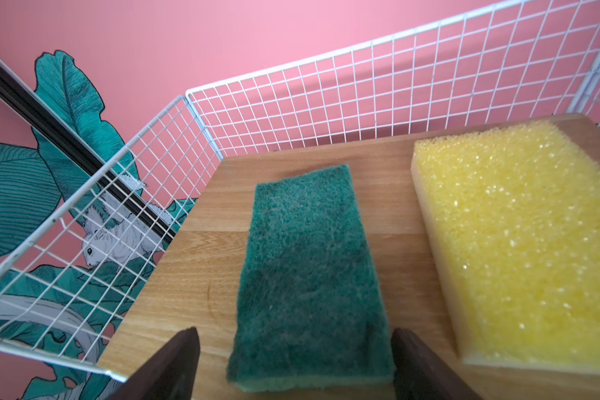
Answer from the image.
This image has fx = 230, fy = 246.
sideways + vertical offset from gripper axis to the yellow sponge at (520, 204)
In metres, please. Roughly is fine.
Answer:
Right: 0.10 metres / up: 0.05 metres
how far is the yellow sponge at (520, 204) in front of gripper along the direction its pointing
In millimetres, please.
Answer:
Approx. 29 millimetres
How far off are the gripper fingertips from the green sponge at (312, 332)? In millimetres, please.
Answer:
Approx. 8 millimetres
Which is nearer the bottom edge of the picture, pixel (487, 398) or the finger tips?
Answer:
Pixel (487, 398)
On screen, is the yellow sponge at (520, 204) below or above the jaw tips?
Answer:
Above
